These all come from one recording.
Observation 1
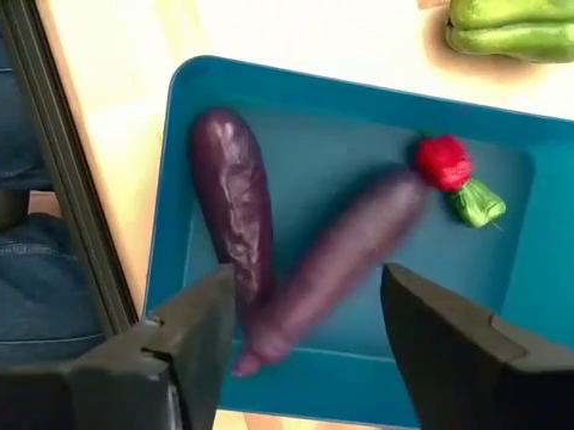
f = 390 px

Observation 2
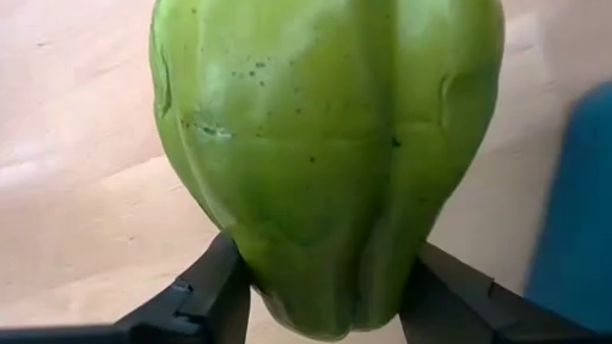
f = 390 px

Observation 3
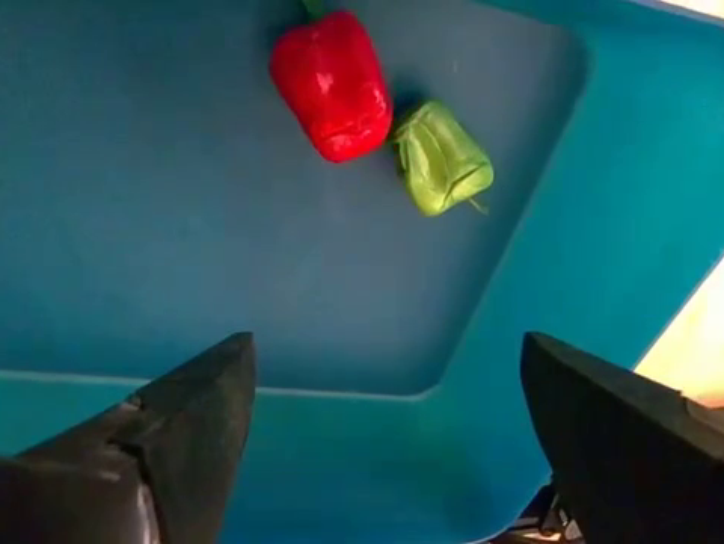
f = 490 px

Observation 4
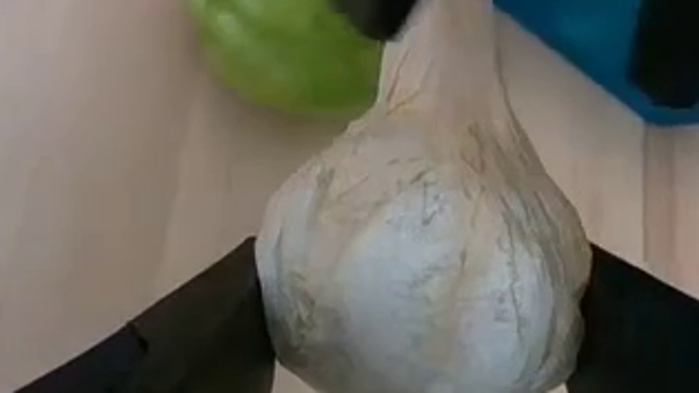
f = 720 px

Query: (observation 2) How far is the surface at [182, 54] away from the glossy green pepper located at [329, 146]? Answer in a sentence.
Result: I get 0.03 meters.
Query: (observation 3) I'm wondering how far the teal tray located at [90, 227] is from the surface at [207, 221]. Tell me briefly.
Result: About 0.04 meters.
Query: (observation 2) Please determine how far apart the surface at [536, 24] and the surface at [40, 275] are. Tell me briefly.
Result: Somewhere around 0.29 meters.
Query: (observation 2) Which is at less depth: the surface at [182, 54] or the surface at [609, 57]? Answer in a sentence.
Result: It's the surface at [182, 54].
